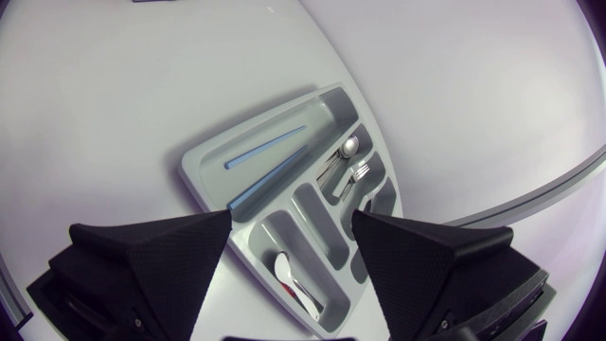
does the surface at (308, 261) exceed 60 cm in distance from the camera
no
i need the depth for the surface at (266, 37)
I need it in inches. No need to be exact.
15 in, roughly.
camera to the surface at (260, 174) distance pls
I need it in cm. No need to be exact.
26 cm or so.
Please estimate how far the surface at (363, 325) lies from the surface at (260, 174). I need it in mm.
About 344 mm.
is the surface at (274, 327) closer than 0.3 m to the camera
yes
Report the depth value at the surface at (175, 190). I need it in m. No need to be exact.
That's 0.18 m.
